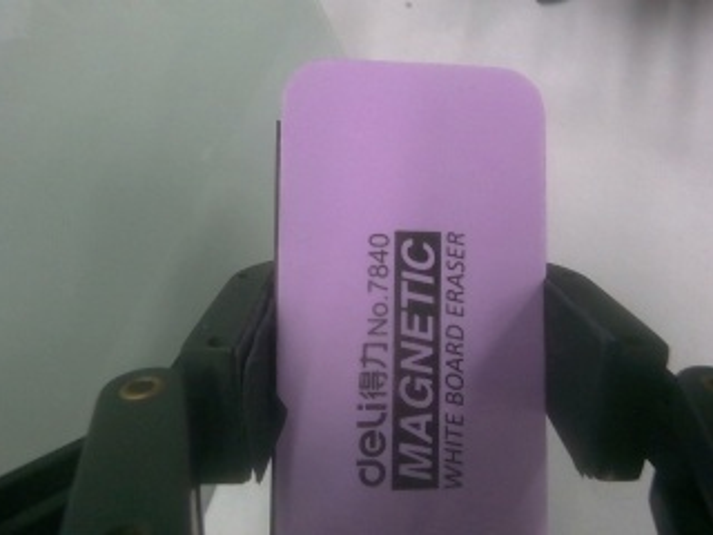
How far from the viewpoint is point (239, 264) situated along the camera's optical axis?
0.537ft

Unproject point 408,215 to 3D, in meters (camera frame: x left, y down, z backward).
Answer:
(-0.009, -0.009, -0.081)

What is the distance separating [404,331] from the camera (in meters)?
0.079

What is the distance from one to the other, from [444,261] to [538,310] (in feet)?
0.059

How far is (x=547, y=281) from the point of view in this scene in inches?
3.20

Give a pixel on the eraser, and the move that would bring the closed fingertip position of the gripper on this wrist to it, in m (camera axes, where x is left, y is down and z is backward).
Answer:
(408, 324), offset (0.001, 0.002, 0.034)

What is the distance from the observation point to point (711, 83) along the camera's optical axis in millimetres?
232

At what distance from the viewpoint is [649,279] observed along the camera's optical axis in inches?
7.66

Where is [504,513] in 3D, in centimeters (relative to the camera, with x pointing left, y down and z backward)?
(-2.5, 4.1, -8.0)

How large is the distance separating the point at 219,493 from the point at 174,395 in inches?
4.87

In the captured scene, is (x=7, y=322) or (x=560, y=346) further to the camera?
(x=7, y=322)

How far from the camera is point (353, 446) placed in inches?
3.06

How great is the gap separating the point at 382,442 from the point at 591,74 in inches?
8.99

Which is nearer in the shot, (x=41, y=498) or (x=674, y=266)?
(x=41, y=498)

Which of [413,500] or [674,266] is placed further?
[674,266]

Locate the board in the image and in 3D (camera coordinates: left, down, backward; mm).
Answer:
(74, 190), at (67, -18, -115)

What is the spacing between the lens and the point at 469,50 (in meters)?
0.244

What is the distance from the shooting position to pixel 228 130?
0.152 metres

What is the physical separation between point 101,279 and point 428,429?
91mm
